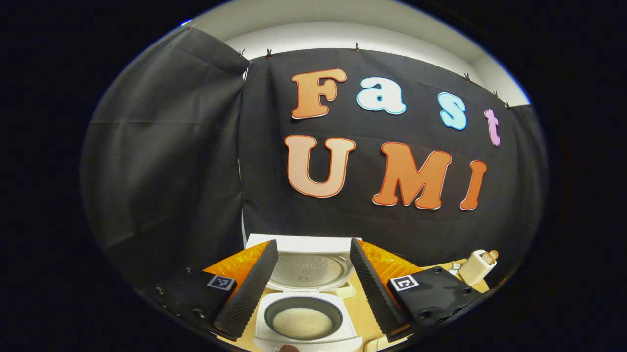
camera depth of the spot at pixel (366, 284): 8.5 cm.
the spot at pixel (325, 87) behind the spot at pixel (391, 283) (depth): 59.2 cm.
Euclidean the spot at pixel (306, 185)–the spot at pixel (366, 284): 66.3 cm.
